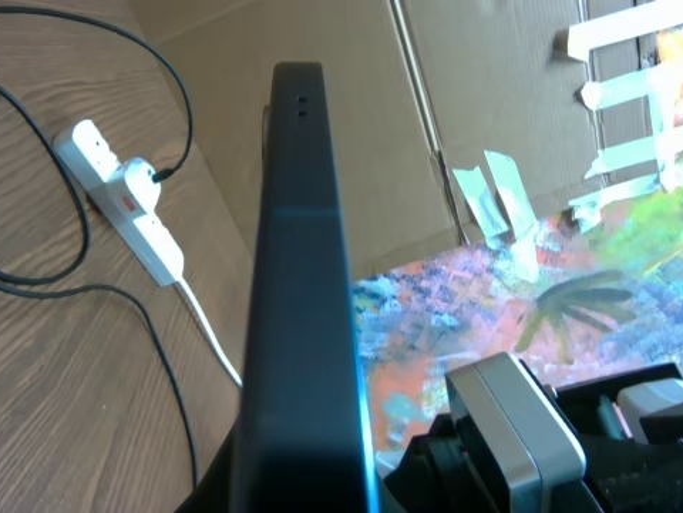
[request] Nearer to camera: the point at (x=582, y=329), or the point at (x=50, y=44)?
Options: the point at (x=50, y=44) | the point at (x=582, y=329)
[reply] the point at (x=50, y=44)
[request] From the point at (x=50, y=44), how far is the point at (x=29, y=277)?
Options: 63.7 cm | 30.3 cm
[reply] 30.3 cm
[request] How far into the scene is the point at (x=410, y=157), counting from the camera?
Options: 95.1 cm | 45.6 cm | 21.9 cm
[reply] 95.1 cm
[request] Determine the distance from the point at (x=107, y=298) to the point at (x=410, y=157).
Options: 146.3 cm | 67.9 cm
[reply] 67.9 cm
